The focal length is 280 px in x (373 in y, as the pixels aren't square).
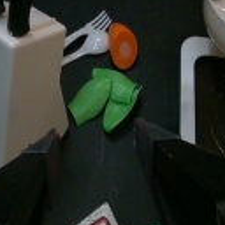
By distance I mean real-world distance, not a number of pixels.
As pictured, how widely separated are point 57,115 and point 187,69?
0.493 feet

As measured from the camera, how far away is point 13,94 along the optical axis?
0.630 feet

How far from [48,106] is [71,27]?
0.149 metres

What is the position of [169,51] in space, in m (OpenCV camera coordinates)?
(0.069, -0.056, 0.339)

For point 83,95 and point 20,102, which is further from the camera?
point 83,95

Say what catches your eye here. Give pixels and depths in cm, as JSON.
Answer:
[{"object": "stove", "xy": [201, 60], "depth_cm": 31.8}]

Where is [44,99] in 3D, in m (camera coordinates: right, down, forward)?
(-0.056, -0.008, 0.226)

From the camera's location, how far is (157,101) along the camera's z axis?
311 mm

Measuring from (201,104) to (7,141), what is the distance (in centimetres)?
19.5

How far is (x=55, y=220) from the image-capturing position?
261mm

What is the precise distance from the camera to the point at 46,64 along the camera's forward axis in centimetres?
21.1

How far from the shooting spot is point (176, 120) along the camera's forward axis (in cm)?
30.3

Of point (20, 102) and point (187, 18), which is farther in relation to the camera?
point (187, 18)

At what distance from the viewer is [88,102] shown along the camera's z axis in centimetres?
29.7

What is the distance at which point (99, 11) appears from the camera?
0.370m

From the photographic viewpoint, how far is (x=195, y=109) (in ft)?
0.958

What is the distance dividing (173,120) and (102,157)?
8.1cm
